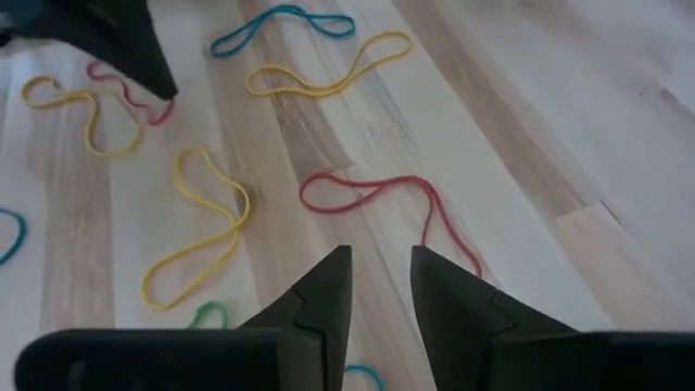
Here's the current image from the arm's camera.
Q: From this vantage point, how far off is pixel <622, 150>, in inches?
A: Somewhere near 8.9 inches.
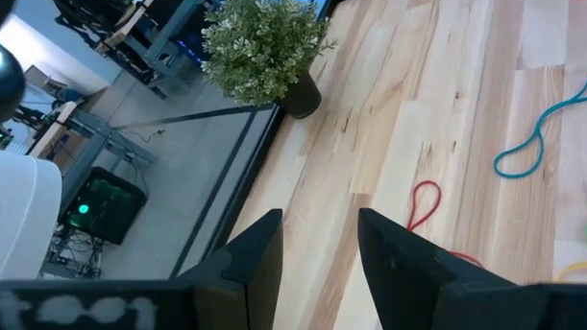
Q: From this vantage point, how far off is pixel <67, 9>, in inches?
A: Somewhere near 123.1 inches.
